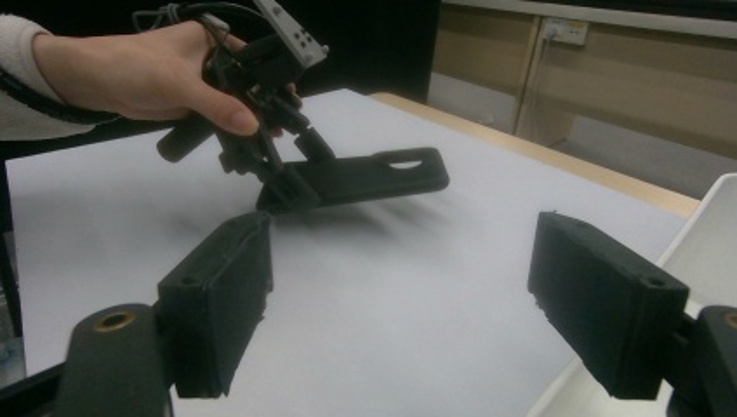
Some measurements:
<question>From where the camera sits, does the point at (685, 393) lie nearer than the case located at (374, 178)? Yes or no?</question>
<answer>yes</answer>
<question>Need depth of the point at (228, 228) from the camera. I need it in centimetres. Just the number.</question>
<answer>8.6</answer>
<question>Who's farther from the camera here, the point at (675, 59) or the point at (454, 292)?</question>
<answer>point at (675, 59)</answer>
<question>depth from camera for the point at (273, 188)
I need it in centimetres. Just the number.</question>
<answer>29.7</answer>
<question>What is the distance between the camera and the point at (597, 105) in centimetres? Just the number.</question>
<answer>151.2</answer>
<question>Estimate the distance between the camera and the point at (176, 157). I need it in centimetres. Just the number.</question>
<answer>32.5</answer>
